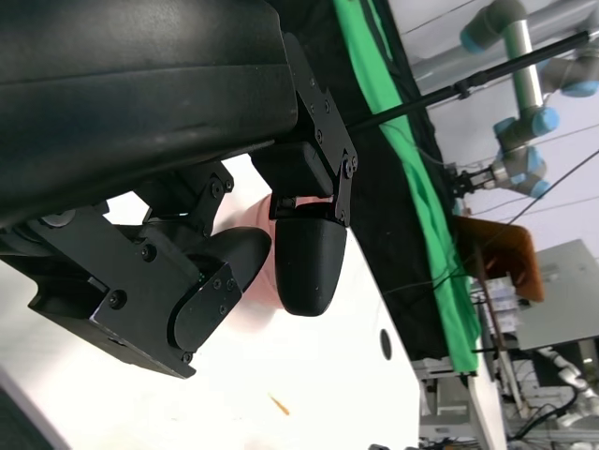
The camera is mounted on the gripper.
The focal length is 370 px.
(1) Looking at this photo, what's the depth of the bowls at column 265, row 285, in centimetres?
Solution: 31.7 cm
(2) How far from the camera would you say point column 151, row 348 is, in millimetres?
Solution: 89 mm
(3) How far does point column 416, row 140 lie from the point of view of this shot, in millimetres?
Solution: 1015 mm
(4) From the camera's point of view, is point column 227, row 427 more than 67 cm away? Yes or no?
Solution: No
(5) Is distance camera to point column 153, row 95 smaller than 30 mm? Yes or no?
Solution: No
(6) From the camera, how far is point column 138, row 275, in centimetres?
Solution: 8.4 cm
